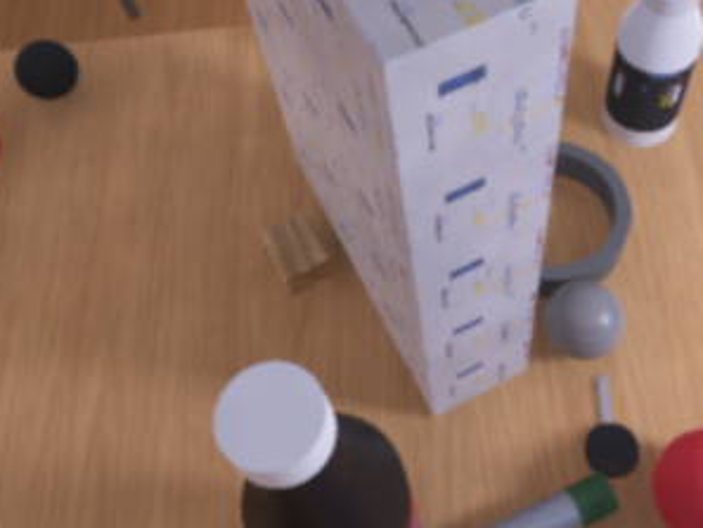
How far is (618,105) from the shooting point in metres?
0.503

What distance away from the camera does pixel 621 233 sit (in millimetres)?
473

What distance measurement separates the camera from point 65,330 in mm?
519

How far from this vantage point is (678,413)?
1.469 ft

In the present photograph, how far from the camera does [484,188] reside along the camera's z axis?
0.927 feet

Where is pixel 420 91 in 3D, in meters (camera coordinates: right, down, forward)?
(0.018, -0.046, 0.224)

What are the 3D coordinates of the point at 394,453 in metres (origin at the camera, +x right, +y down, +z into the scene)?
(0.016, 0.068, 0.315)

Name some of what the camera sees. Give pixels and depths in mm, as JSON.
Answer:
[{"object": "key", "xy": [609, 441], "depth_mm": 443}]

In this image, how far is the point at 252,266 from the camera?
20.55 inches

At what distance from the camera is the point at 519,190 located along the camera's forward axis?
29.5 cm

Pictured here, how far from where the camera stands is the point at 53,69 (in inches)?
22.45
